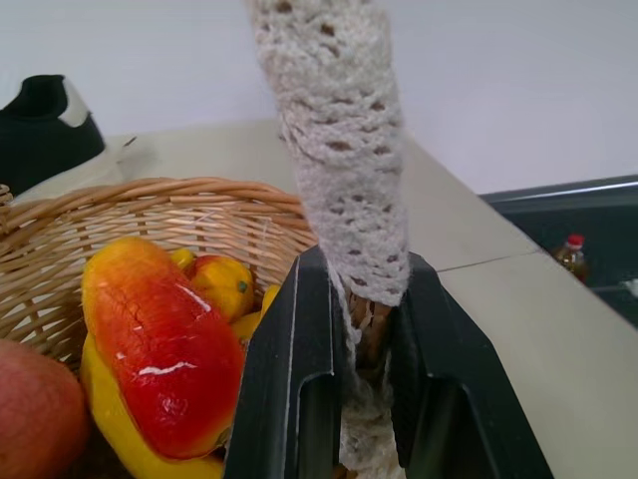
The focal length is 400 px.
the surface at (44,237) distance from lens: 0.193 metres.
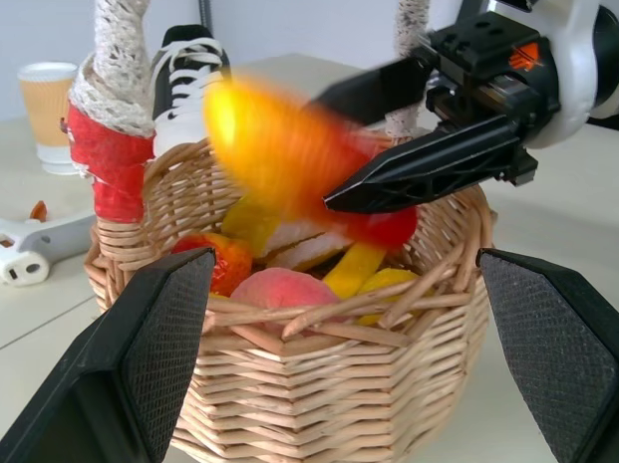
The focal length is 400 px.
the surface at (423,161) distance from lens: 0.139 metres.
